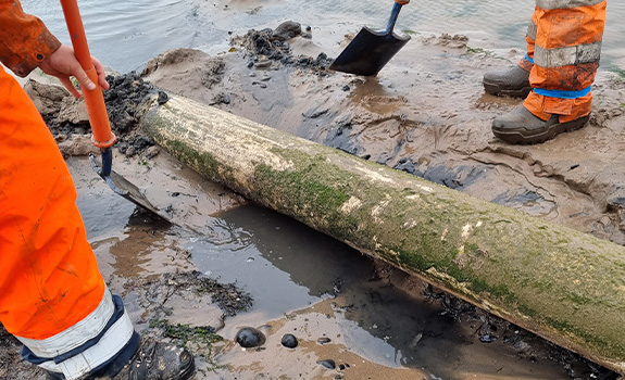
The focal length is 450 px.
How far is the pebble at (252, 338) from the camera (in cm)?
238.3
